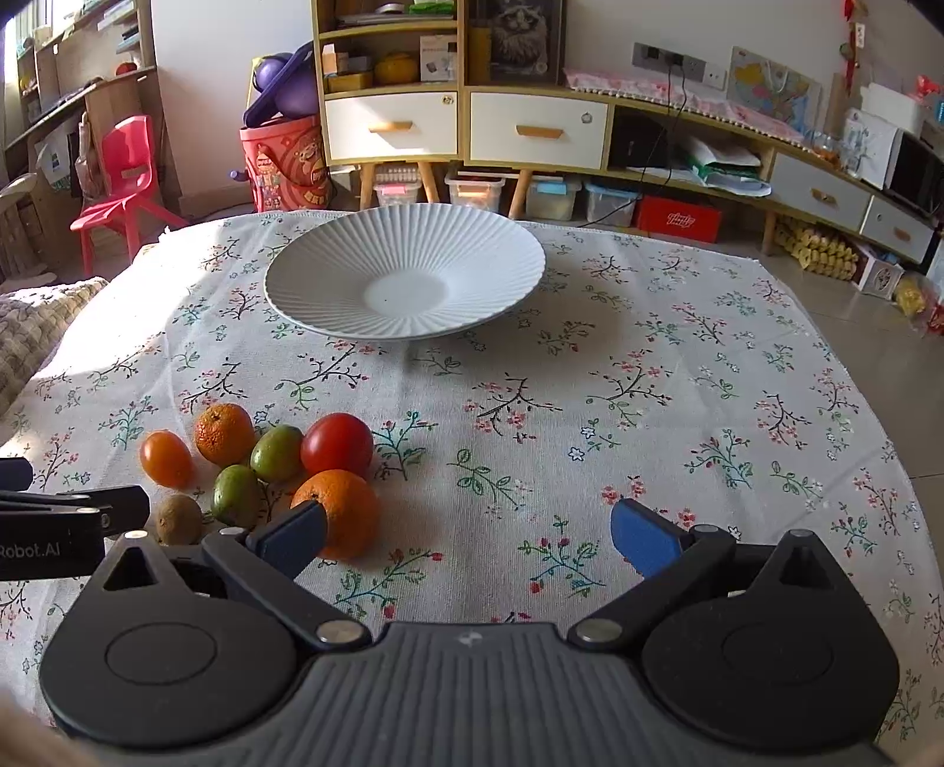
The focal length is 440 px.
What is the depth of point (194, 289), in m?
0.352
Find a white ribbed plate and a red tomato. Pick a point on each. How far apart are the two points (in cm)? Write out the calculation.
White ribbed plate: pixel (398, 272), depth: about 35.1 cm
Red tomato: pixel (339, 441), depth: about 20.1 cm
Gap in the image plane: about 12.5 cm
Depth gap = 35.1 - 20.1 = 15.0 cm
Total distance = sqrt(gap in the image plane^2 + depth gap^2) = sqrt(12.5^2 + 15.0^2) = 19.5 cm
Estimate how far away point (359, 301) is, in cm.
31.8
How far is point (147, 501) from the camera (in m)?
0.148
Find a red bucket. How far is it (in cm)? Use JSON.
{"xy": [287, 169], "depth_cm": 105.4}
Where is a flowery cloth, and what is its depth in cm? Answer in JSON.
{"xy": [660, 374], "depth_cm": 28.4}
